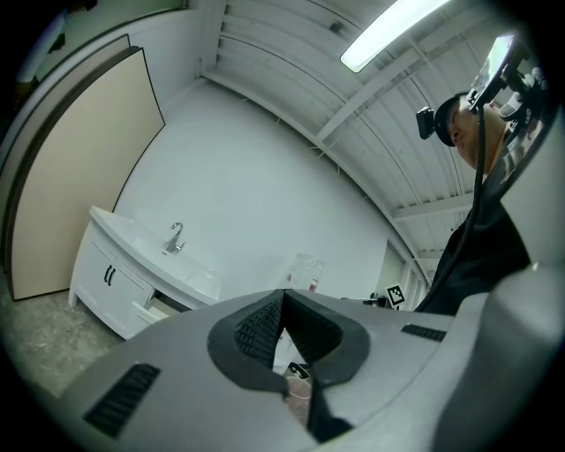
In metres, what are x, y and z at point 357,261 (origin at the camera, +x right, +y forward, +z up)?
(1.089, 1.744, -0.529)

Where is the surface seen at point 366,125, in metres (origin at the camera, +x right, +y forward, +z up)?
(1.000, 1.190, 1.179)

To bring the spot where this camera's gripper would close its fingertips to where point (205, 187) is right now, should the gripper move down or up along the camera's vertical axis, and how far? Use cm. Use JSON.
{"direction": "up", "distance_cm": 40.9}

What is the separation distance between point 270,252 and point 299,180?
2.942 feet

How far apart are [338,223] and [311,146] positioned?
1.142m

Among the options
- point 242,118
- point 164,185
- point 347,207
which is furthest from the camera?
point 347,207

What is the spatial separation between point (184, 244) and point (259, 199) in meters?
0.814

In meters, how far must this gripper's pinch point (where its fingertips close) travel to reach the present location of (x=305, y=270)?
0.944

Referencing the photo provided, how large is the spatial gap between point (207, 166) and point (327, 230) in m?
1.515

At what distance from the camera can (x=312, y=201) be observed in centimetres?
155.8

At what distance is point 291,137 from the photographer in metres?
1.585

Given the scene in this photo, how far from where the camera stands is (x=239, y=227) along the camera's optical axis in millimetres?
1204

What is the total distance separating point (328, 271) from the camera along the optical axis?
5.018 feet

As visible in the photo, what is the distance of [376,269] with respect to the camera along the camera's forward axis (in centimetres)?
193.1

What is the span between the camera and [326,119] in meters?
1.367

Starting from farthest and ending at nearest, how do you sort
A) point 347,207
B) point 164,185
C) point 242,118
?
point 347,207
point 242,118
point 164,185

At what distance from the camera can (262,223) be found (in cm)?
129.4

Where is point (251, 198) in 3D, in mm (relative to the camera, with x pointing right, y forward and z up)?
(-306, 1280, 270)

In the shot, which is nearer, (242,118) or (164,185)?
(164,185)

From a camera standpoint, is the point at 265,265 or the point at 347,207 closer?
the point at 265,265

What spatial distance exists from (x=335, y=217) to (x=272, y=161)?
1.065 m

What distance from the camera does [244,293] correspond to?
44.78 inches

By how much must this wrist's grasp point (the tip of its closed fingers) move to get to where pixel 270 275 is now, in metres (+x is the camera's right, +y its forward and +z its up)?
(-0.121, 1.145, -0.444)

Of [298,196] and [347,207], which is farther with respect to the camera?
[347,207]

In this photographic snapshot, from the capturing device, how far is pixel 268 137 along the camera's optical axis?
1.449 metres

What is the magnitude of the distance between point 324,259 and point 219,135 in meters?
1.865

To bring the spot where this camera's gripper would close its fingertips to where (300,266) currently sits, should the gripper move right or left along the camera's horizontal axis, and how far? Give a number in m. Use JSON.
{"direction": "right", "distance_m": 0.139}
